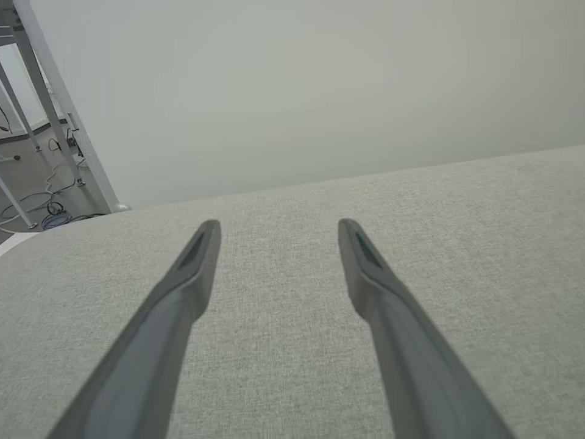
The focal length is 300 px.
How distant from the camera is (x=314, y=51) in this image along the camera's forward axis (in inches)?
20.21

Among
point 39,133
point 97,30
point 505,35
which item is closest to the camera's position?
point 97,30

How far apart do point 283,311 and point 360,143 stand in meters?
0.48

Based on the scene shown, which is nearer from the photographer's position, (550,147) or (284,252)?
(284,252)

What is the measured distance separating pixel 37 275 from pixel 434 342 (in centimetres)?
37.7

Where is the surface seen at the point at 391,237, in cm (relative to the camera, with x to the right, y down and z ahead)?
(8.9, 1.6, 27.7)

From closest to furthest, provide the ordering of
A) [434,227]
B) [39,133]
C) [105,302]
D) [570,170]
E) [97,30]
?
[105,302] → [434,227] → [570,170] → [97,30] → [39,133]

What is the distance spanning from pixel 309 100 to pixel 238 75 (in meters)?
0.14

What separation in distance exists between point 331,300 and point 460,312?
0.09 m

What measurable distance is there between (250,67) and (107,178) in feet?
1.29

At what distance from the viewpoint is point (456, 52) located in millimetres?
538

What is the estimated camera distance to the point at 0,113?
1.86m

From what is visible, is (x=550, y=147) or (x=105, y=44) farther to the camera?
(x=550, y=147)

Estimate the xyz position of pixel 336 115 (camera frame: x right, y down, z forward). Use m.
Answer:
(0.085, -0.205, 0.585)

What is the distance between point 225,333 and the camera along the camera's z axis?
0.21 m

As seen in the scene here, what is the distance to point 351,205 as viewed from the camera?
0.33 metres

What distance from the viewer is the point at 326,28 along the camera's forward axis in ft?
1.62

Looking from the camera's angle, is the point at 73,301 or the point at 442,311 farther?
the point at 73,301

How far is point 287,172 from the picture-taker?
0.65m

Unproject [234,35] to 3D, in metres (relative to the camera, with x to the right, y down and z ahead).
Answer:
(-0.097, -0.314, 0.485)

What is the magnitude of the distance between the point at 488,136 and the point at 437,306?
578 mm

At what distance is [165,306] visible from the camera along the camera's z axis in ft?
0.22

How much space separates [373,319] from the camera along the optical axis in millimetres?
79
